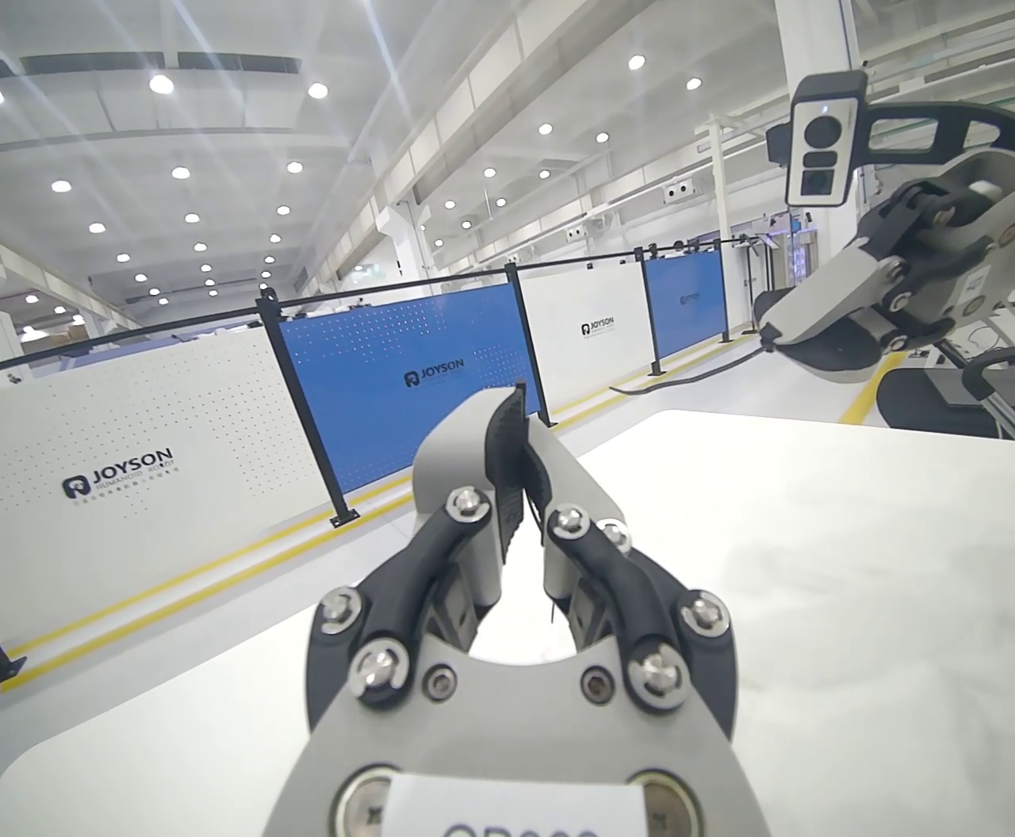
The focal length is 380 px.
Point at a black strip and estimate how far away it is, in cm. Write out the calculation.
Position in the image: (270, 312)
Edge pixels: (260, 298), (346, 522)
Span in pixels = sqrt((346 - 260)^2 + (522 - 298)^2) = 240 px
True span ≈ 119.2 cm
Distance = focal length * true span / span in pixels = 380 * 119.2 / 240 = 188.7 cm
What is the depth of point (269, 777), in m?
0.239
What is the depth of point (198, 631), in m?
1.386
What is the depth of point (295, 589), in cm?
154.1
